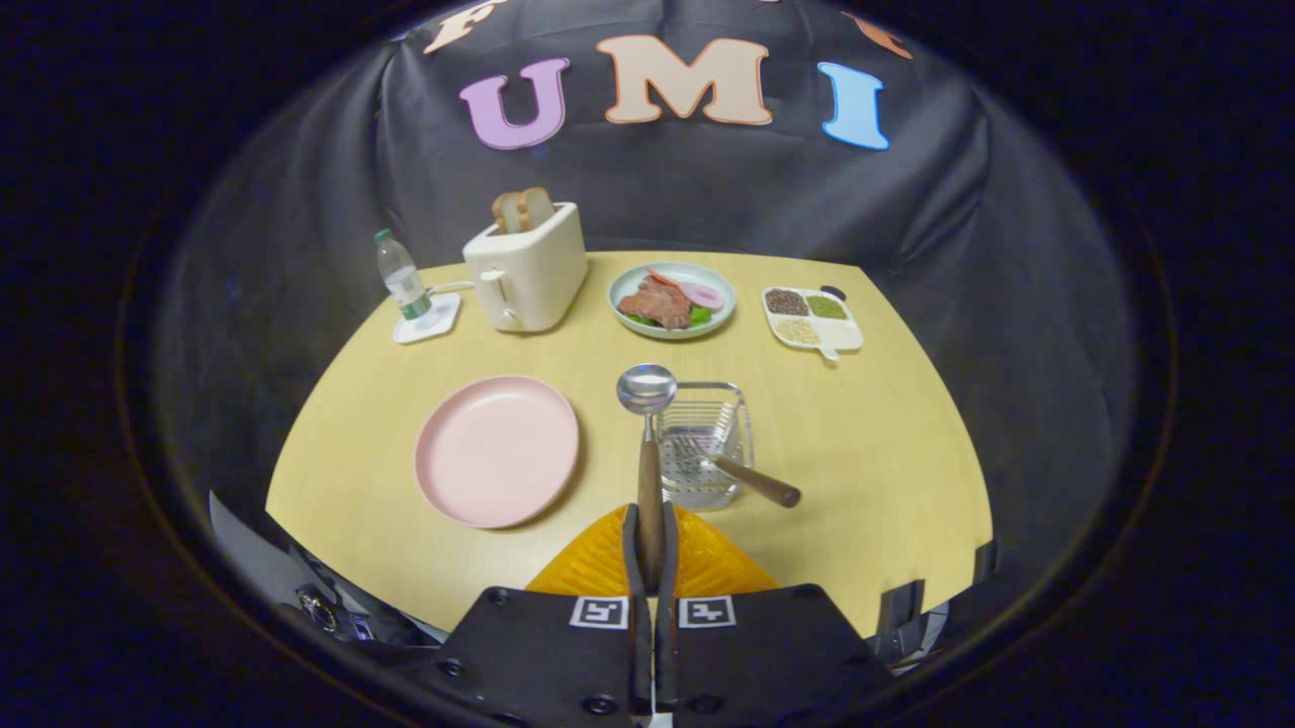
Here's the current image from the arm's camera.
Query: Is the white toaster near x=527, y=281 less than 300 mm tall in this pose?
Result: yes
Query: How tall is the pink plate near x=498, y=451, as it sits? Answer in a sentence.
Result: The pink plate near x=498, y=451 rises 24 mm from the work surface.
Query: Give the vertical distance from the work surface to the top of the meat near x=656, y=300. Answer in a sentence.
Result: The top of the meat near x=656, y=300 is 52 mm above the work surface.
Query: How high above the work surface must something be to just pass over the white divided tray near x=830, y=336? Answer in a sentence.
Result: The top of the white divided tray near x=830, y=336 is 19 mm above the work surface.
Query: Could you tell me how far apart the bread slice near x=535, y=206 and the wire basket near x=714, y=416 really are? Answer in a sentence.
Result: The estimated distance from the wire basket near x=714, y=416 to the bread slice near x=535, y=206 is 447 mm.
